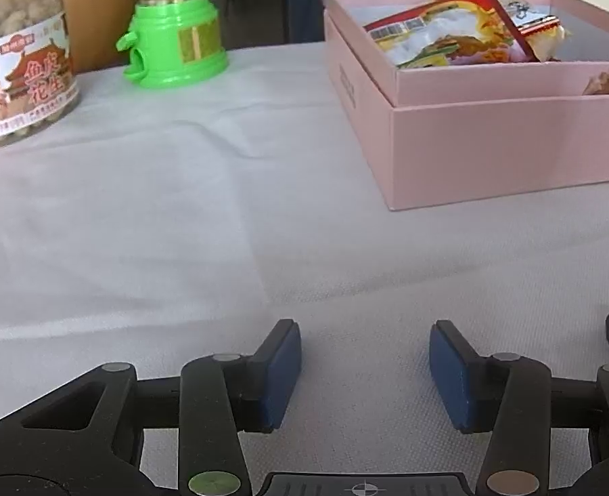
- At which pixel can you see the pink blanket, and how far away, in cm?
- I can't find the pink blanket in this picture.
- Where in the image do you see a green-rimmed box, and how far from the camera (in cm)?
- No green-rimmed box in view, so I can't say.
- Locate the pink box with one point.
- [551, 137]
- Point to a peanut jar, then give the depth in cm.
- [3, 52], 29.0cm
